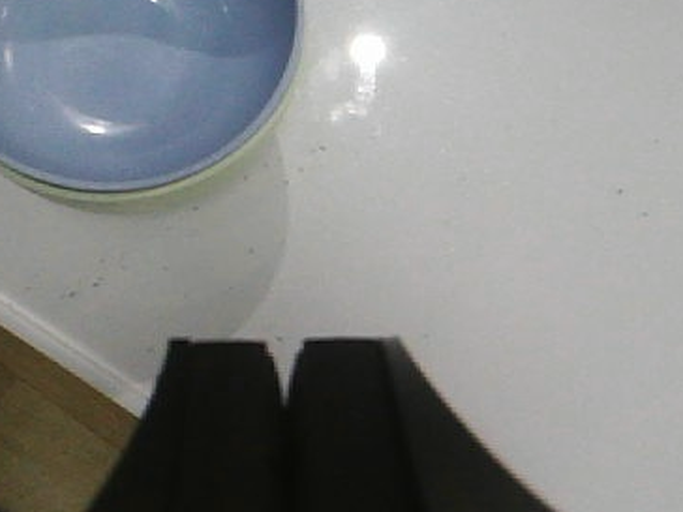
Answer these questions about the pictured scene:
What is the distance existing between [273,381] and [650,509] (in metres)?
0.265

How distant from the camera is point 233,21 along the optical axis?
35.9 centimetres

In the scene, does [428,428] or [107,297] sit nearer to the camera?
[428,428]

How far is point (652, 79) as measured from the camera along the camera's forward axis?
0.396m

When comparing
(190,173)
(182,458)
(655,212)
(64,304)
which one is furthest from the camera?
(655,212)

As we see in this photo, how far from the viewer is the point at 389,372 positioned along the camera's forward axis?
0.109 m

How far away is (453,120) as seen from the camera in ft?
1.260

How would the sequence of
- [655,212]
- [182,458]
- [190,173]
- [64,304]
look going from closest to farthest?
[182,458] → [190,173] → [64,304] → [655,212]

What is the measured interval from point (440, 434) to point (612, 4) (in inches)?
13.97

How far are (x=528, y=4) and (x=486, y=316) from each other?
0.145 metres

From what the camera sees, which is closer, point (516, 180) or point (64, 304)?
point (64, 304)

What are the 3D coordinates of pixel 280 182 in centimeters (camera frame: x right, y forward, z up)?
(-2.4, 36.9, 2.9)

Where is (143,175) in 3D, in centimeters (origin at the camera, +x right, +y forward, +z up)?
(-7.3, 33.6, 3.0)

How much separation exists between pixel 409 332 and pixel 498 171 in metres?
0.077

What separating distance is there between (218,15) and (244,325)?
12.4 centimetres

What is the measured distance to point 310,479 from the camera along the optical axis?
0.303 feet

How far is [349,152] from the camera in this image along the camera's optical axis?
1.234 ft

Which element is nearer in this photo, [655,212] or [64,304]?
[64,304]

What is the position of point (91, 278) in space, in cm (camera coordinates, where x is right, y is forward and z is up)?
(-9.6, 35.1, -0.9)

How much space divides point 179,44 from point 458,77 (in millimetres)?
119

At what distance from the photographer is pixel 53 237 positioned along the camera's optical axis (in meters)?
0.357

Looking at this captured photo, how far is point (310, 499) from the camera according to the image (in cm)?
9.0

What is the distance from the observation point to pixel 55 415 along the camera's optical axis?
1.071m
